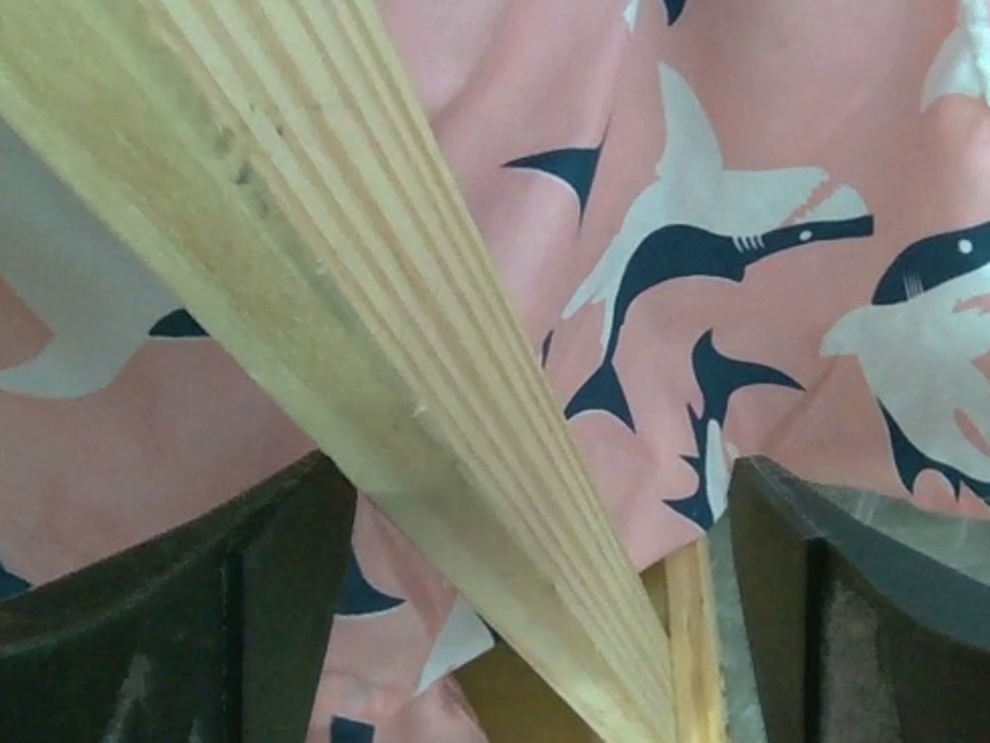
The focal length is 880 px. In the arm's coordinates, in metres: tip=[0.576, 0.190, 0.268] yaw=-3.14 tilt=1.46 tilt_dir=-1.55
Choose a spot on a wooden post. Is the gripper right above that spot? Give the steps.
Wooden post: at (310, 231)
Where the gripper would land: (541, 477)
Offset right in the image ≈ -0.005 m
Offset up in the image ≈ -0.008 m (as if seen from straight overhead; perspective puts the point's pixel above the landing spot)
Image right, in the arm's axes = (cos(yaw), sin(yaw)) = (cos(-3.14), sin(-3.14)) = (-1.000, -0.002)
Image up, in the arm's axes = (-sin(yaw), cos(yaw)) = (0.002, -1.000)
Move = offset right · image right + offset up · image up = -0.005 · (-1.000, -0.002) + (-0.008) · (0.002, -1.000) = (0.005, 0.008) m
Target = tip + move = (0.576, 0.190) + (0.005, 0.008) = (0.581, 0.198) m
Distance to move = √(0.005² + 0.008²) = 0.009 m
Lined up (within 0.02 m)? 0.009 < 0.02, so yes
